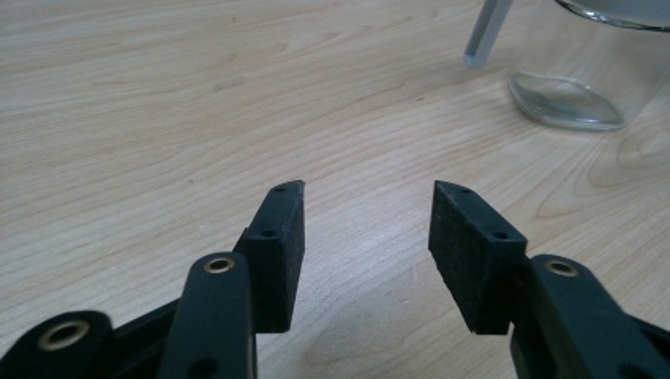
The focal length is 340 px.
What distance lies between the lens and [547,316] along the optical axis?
62mm

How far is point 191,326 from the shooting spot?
5.4 cm

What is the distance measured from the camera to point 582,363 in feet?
0.162

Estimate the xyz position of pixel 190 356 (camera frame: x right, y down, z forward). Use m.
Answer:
(-0.021, 0.024, 0.049)

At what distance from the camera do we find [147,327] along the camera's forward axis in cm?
6.4

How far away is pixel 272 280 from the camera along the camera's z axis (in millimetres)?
77

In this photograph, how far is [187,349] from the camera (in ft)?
0.164

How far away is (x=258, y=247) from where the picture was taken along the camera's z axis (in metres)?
0.074

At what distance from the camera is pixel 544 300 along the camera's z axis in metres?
0.064

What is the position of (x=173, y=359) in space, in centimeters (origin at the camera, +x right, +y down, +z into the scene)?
(-2.3, 2.4, 4.8)

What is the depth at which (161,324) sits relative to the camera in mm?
66
